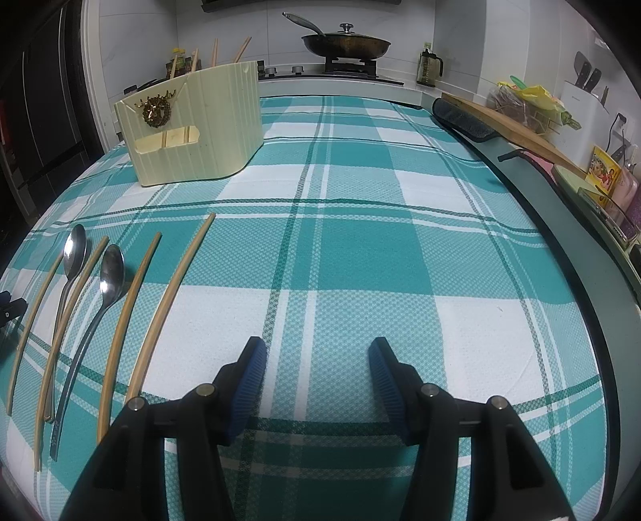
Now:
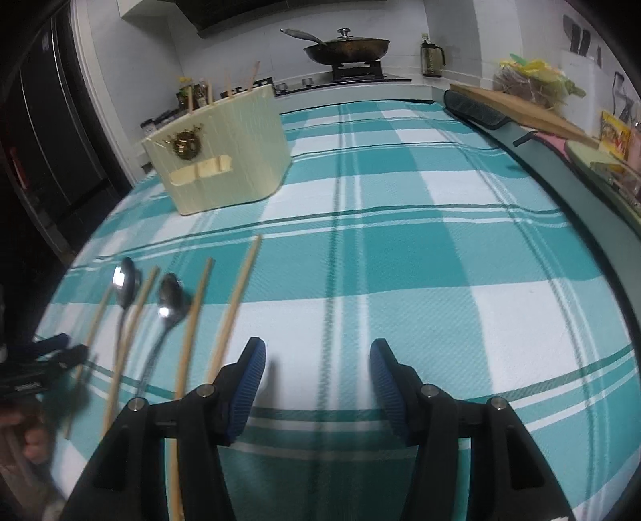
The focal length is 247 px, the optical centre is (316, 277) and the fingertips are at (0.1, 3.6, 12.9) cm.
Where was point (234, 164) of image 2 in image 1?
[201, 137]
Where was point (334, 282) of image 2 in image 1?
[283, 273]
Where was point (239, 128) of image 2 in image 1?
[213, 100]
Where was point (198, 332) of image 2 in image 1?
[134, 312]
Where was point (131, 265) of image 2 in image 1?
[83, 233]
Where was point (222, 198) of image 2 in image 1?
[184, 172]
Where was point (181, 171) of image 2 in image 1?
[147, 139]
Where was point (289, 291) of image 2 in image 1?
[233, 277]
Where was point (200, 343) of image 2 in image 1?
[135, 324]
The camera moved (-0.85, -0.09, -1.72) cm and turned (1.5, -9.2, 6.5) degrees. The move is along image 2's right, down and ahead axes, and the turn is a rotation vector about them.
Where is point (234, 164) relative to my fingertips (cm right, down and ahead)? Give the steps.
Same point in image 1: (201, 137)
Lens distortion: too large to triangulate
Depth ≈ 23.8 cm
Right of the camera ≈ -8.9 cm
Down from the camera ≈ -12.3 cm
Offset = (right, down, depth) − fingertips = (-8.9, -12.3, 23.8) − (0.1, 3.6, 12.9) = (-9.0, -15.9, 10.9) cm
Between the fingers? no
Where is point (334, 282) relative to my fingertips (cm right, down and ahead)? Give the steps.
Same point in image 1: (283, 273)
Lens distortion: small
Without the rotation = (283, 273) rotated by (-1.5, 9.2, -6.5) degrees = (323, 281)
Shift in x = 323 − 334 = -11 px
Pixels from centre = 323 − 316 = 7 px
Depth = (focal length × move right − pixels from centre × move ahead) ÷ shift = (247 × (-0.85) − 7 × (-1.72)) ÷ (-11) = (-209.95 − (-12.04)) ÷ (-11) = -197.91 ÷ (-11) = 18.0 cm
Right of the camera = (x − centre x) × depth ÷ focal length = (334 − 316) × 18.0 ÷ 247 = 1.3 cm
Down from the camera = (y − centre y) × depth ÷ focal length = (282 − 277) × 18.0 ÷ 247 = 0.4 cm
Offset = (right, down, depth) − fingertips = (1.3, 0.4, 18.0) − (0.1, 3.6, 12.9) = (1.2, -3.2, 5.1) cm
Between the fingers? no
